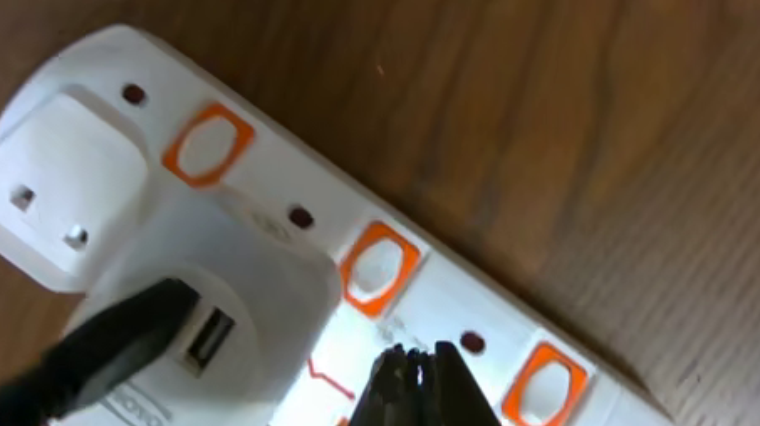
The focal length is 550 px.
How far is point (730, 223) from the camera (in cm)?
15.4
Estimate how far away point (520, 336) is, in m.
0.142
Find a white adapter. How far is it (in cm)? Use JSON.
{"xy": [203, 200], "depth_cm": 11.6}
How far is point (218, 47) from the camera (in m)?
0.163
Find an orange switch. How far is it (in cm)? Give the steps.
Location: (547, 389)
Opposite edges: (517, 374), (570, 410)
Size in pixels = sqrt((570 - 517)^2 + (410 - 374)^2) = 64 px
True size: about 1.6 cm
Depth = focal length * true size / size in pixels = 550 * 1.6 / 64 = 13.8 cm
